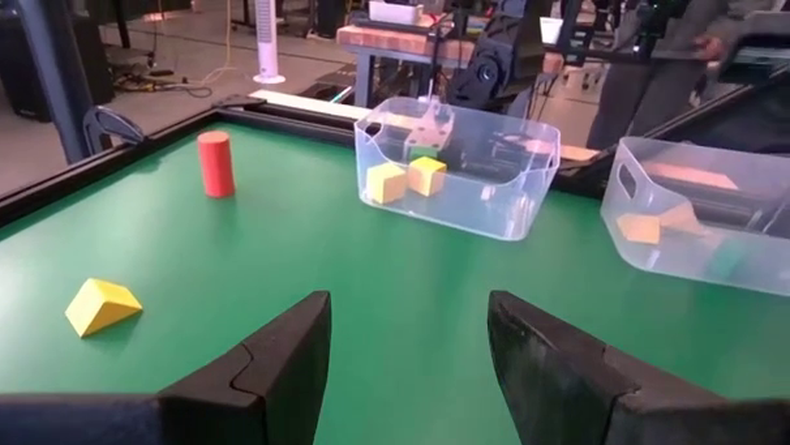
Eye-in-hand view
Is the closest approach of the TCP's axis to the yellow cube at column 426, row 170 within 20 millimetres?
no
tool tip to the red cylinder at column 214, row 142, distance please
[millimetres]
It's 360 millimetres.
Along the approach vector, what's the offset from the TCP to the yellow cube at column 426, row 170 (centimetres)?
Around 30 centimetres to go.
